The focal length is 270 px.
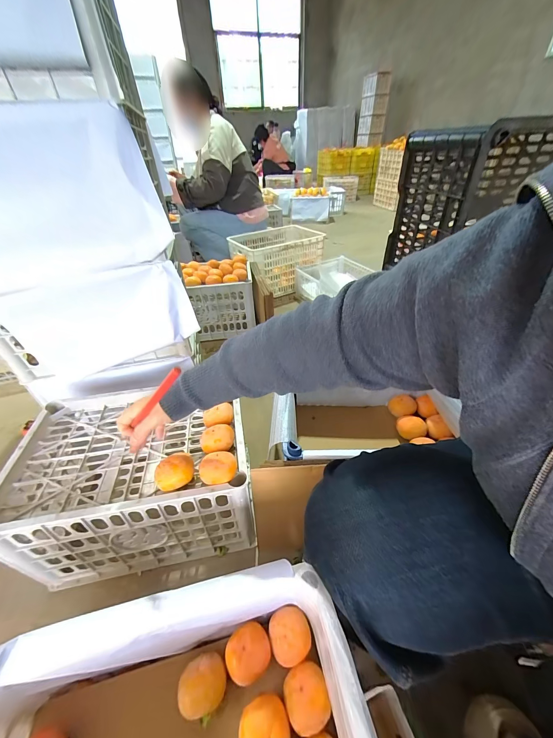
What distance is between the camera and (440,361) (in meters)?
0.198

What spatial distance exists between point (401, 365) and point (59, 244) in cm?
64.5

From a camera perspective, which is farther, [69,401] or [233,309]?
[233,309]

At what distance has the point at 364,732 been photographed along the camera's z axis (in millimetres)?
247

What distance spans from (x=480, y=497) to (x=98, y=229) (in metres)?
0.712

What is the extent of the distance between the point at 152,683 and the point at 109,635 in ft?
0.539

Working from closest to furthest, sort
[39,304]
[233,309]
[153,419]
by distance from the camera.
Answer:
[153,419] < [39,304] < [233,309]

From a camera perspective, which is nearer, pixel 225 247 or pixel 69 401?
pixel 69 401

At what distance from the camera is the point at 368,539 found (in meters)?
0.214

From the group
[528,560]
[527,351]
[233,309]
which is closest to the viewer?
[527,351]

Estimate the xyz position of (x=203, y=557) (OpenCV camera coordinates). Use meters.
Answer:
(-0.153, 0.396, 0.570)

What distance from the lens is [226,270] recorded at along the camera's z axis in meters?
1.224

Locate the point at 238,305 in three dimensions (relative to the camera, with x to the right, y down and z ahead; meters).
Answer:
(-0.172, -0.287, 1.222)

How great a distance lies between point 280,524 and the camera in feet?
1.740

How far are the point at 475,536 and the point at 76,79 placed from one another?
2.488 ft

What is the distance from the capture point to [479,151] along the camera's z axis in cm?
46.3

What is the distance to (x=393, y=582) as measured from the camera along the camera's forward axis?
0.683 ft

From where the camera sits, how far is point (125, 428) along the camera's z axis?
1.314 ft

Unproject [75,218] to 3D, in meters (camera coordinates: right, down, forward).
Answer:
(-0.374, -0.279, 0.505)

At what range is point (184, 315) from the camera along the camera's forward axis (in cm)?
66.8

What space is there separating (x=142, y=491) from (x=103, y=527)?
8.4 cm

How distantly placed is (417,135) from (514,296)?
733 mm

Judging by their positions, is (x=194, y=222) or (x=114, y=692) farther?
(x=194, y=222)
